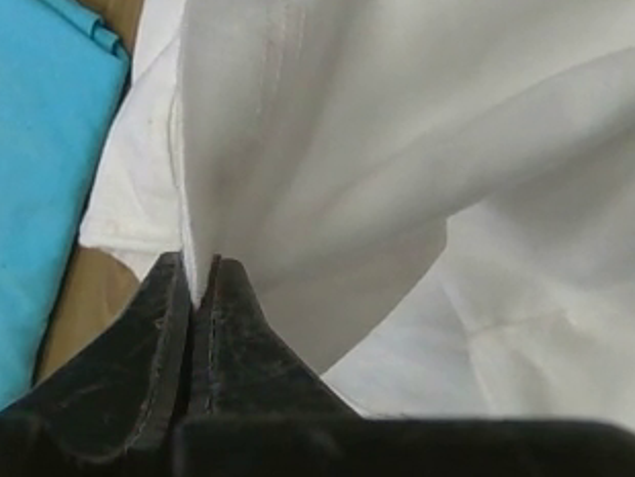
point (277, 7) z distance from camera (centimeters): 14.7
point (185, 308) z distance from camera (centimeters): 11.3
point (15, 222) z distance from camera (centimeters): 38.6
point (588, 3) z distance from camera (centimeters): 16.5
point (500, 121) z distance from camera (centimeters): 16.9
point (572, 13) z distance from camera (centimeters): 16.6
